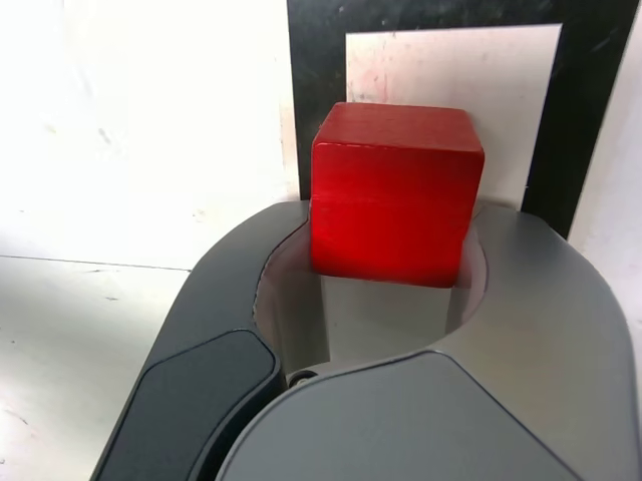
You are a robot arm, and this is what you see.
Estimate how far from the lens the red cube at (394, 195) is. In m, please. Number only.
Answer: 0.096
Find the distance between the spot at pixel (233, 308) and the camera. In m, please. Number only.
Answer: 0.082
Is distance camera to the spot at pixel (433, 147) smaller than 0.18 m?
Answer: yes
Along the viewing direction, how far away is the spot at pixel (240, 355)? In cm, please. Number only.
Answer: 7.2
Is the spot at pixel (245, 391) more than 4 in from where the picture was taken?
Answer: no
